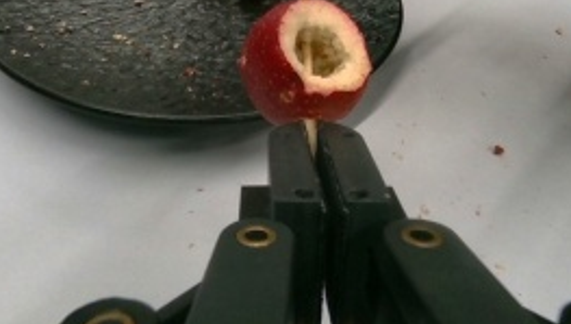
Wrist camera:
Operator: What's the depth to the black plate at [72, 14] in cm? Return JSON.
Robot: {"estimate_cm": 22}
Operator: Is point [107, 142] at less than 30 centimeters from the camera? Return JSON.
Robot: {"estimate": true}
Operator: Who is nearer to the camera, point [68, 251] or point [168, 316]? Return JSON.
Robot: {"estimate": "point [168, 316]"}
